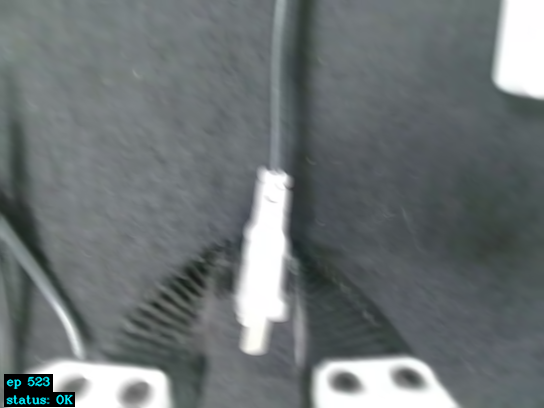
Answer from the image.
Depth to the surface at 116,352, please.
Around 8.3cm
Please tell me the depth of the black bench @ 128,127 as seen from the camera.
Around 11.2cm
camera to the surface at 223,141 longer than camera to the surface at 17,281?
No
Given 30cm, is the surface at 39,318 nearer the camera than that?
Yes
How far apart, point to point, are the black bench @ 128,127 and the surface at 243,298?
Around 6.2cm
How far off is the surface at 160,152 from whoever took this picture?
Around 11.5cm
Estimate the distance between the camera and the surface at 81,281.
Around 13.3cm
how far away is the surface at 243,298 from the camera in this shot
Around 12.0cm
